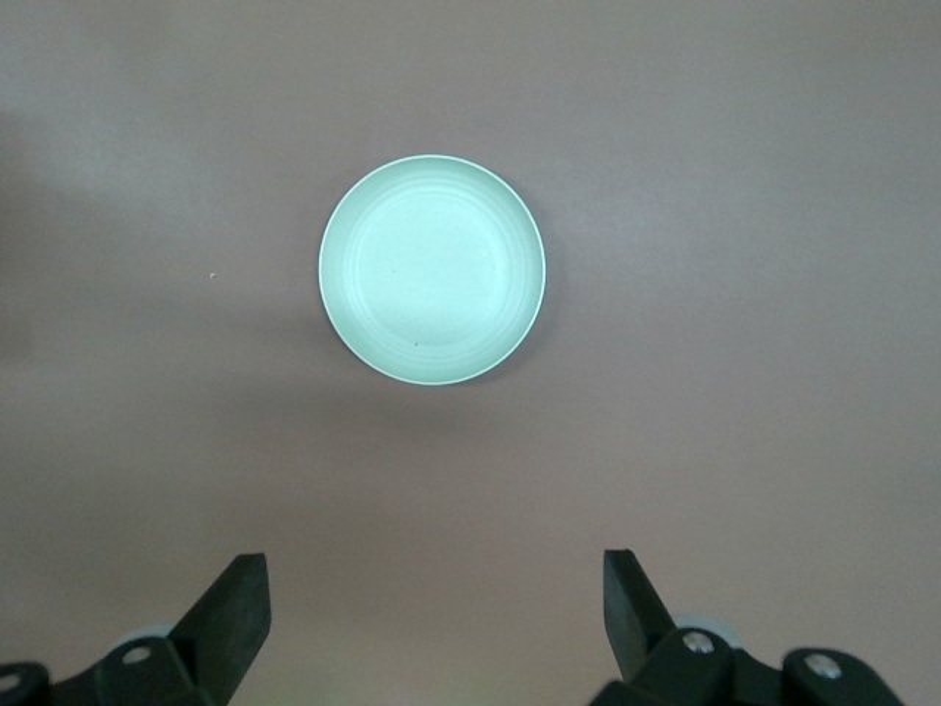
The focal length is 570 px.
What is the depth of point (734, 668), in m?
0.098
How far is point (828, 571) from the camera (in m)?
0.616
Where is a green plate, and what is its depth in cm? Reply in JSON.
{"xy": [433, 261], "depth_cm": 58.0}
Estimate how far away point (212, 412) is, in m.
0.620
